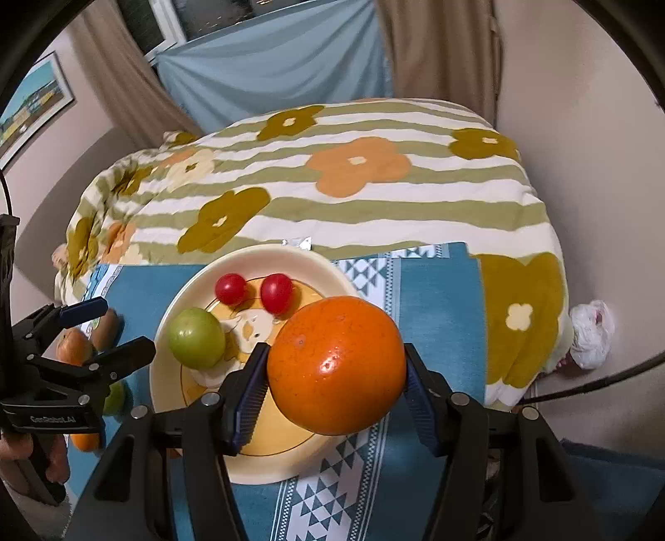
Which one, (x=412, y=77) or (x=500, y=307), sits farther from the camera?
(x=412, y=77)

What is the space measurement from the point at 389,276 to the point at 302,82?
1.378 meters

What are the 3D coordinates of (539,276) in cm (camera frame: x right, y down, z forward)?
(36.4, -1.4, 34.1)

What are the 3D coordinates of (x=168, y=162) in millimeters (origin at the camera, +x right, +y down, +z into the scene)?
(-801, -593, 944)

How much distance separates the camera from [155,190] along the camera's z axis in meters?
0.872

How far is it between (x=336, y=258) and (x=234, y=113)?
1363mm

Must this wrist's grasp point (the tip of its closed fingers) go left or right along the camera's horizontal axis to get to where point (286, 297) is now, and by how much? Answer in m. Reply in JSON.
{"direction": "left", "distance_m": 0.040}

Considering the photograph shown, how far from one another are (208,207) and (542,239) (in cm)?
87.6

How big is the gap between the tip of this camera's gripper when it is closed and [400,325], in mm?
85

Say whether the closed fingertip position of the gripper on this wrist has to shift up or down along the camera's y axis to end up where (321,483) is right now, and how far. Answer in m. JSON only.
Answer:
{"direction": "down", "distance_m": 0.109}

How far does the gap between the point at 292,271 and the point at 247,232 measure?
0.389 m

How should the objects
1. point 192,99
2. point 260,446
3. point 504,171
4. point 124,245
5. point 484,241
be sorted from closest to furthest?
point 260,446, point 484,241, point 504,171, point 124,245, point 192,99

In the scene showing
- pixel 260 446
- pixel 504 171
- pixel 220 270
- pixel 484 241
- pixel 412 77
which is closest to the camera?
pixel 260 446

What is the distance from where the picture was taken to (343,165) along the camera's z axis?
643 millimetres

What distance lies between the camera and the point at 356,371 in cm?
8.4

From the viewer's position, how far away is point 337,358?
0.278 feet

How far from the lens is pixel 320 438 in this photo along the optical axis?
0.146 m

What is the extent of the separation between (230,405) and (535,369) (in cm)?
48.6

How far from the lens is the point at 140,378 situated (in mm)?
218

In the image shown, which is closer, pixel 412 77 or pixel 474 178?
pixel 474 178

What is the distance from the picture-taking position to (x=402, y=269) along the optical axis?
0.222 metres

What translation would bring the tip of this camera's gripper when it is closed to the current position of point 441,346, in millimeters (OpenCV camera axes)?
(80, 10, 48)

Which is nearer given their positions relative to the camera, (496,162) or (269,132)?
(496,162)

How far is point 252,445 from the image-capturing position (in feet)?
0.532

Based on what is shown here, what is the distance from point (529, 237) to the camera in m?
0.387

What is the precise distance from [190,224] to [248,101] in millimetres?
995

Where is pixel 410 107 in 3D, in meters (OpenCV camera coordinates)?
(0.286, -0.659, 0.754)
